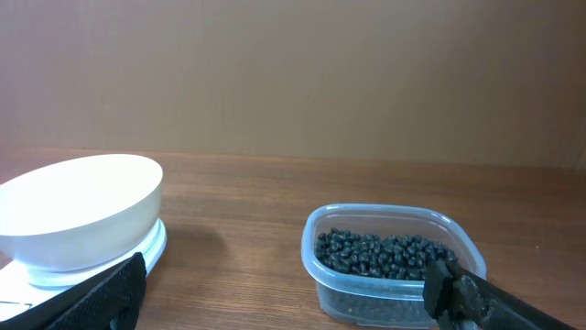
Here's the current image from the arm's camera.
Q1. Suppose the photo fades out column by column, beginning on the left. Is the bowl at pixel (80, 205) gone before the middle of the picture?
A1. Yes

Q2. Panning which way, right or left, would be a mistake if you want the white scale at pixel (29, 287) centred in the shot?
A2. Right

